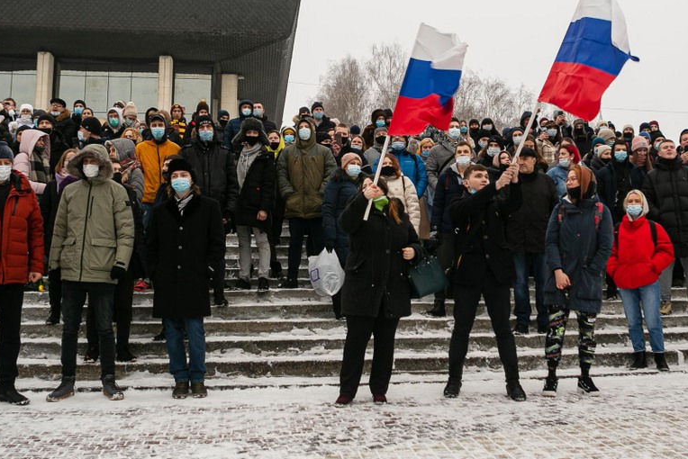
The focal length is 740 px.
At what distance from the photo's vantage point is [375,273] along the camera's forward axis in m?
6.77

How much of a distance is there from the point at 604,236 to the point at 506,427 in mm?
2635

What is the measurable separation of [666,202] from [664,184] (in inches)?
10.3

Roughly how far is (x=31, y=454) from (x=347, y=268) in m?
2.99

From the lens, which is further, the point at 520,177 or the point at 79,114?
the point at 79,114

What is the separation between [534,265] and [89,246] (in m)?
5.35

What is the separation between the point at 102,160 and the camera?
755cm

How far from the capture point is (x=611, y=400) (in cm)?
687

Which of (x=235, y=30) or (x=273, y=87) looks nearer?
(x=235, y=30)

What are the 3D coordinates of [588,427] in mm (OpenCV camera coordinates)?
(1919, 1545, 5830)

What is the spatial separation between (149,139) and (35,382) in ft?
15.5

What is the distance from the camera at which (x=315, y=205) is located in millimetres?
10248

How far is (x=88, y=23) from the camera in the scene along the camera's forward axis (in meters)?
24.2

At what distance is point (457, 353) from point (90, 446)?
3363 mm

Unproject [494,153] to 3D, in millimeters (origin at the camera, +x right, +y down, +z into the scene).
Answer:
(2558, -1290, 12379)

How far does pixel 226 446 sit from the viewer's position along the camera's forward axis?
5.36m

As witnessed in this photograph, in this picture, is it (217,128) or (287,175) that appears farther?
(217,128)

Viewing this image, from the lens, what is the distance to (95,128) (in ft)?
34.2

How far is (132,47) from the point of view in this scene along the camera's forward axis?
25.9 metres

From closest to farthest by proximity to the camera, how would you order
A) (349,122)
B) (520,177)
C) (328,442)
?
(328,442) < (520,177) < (349,122)

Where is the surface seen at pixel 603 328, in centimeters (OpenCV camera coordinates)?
(340, 129, 964)

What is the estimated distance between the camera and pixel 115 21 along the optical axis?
24257 mm

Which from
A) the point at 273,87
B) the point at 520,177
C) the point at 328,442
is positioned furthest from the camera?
the point at 273,87
